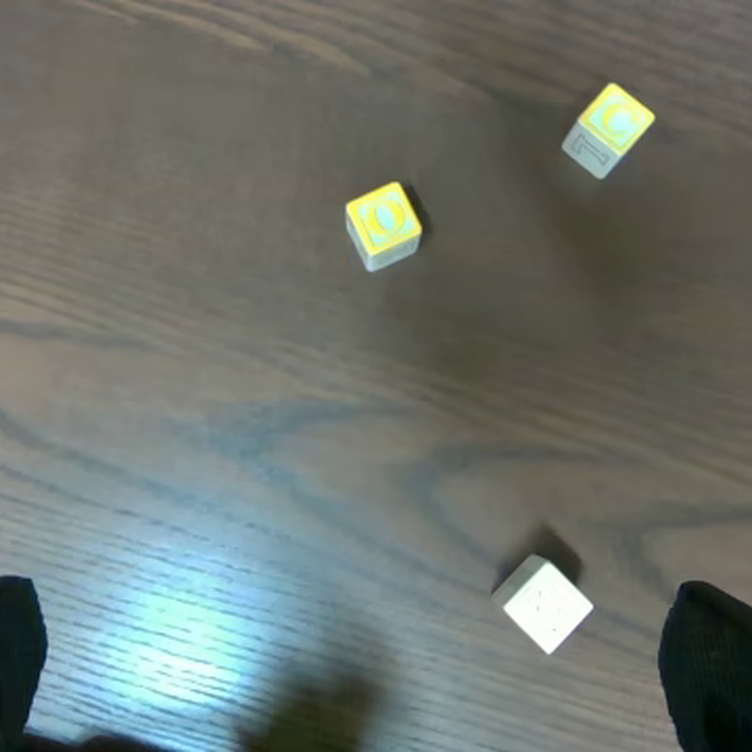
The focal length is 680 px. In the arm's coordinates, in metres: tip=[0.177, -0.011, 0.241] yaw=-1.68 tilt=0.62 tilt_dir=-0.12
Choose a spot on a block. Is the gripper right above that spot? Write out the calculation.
Block: at (537, 596)
Going straight down, the gripper lands at: (338, 524)
Offset right in the picture ≈ 0.092 m
Offset up in the picture ≈ -0.030 m
Picture right, in the arm's axes = (cos(yaw), sin(yaw)) = (cos(-1.68), sin(-1.68)) = (-0.109, -0.994)
Picture up, in the arm's axes = (-sin(yaw), cos(yaw)) = (0.994, -0.109)
Move = offset right × picture right + offset up × picture up = 0.092 × (-0.109, -0.994) + (-0.030) × (0.994, -0.109) = (-0.040, -0.088) m
Target = tip + move = (0.177, -0.011) + (-0.040, -0.088) = (0.137, -0.099) m
Distance to move = √((-0.040)² + (-0.088)²) = 0.097 m
Lined up (within 0.02 m)? 0.097 ≥ 0.02, so no
